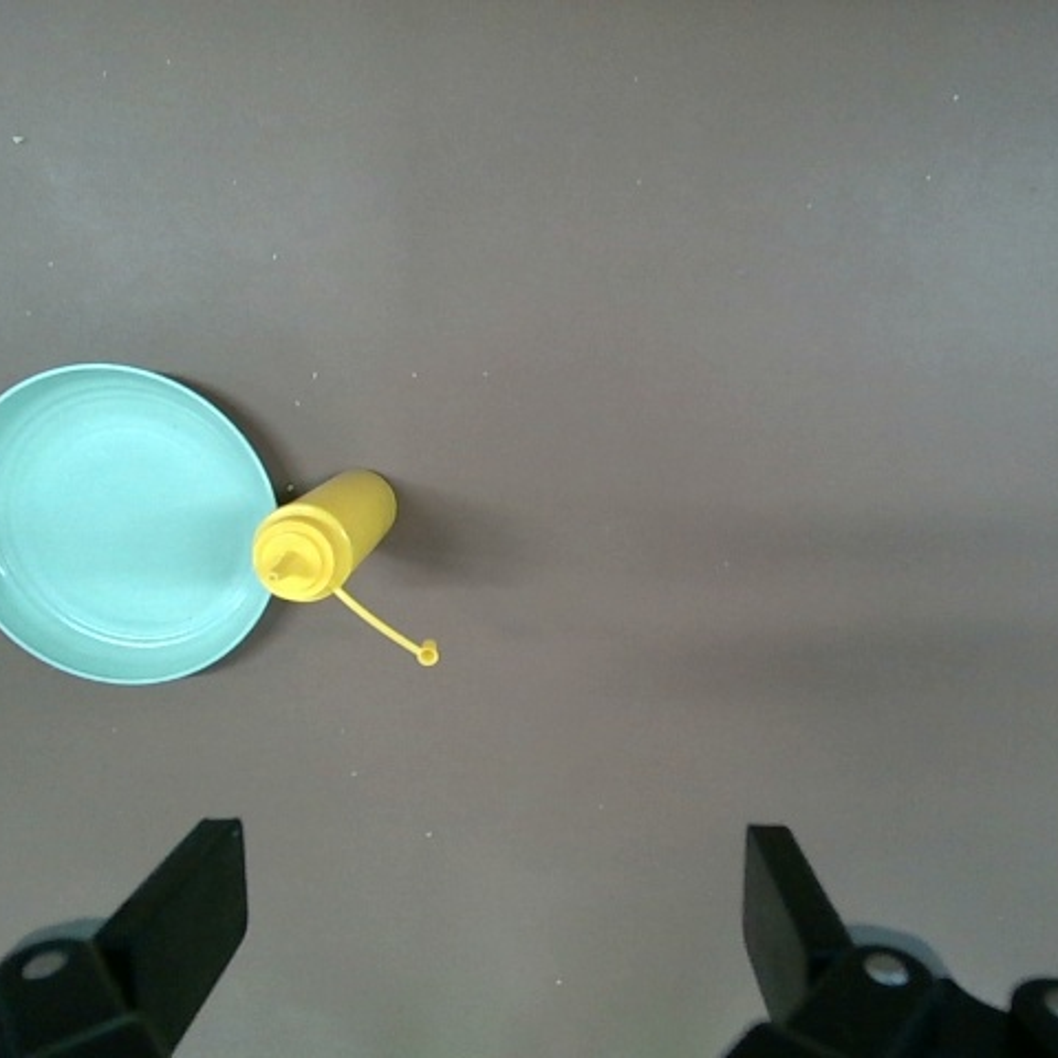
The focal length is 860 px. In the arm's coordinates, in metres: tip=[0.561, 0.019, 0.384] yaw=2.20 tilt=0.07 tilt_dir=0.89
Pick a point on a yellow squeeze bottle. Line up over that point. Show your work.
Yellow squeeze bottle: at (311, 545)
Where the gripper would land: (524, 514)
Gap right in the picture ≈ -0.095 m
Gap up in the picture ≈ 0.012 m (measured parallel to the ground, though from here the point appears below the landing spot)
Picture right, in the arm's axes = (cos(yaw), sin(yaw)) = (cos(2.20), sin(2.20)) = (-0.589, 0.808)
Picture up, in the arm's axes = (-sin(yaw), cos(yaw)) = (-0.808, -0.589)
Move = gap right * picture right + gap up * picture up = -0.095 * (-0.589, 0.808) + 0.012 * (-0.808, -0.589) = (0.046, -0.084) m
Goal = tip + move = (0.561, 0.019) + (0.046, -0.084) = (0.607, -0.065) m
Length of the move = sqrt(0.046^2 + (-0.084)^2) = 0.096 m
Lined up before the move (within 0.02 m)? 0.096 >= 0.02, so no
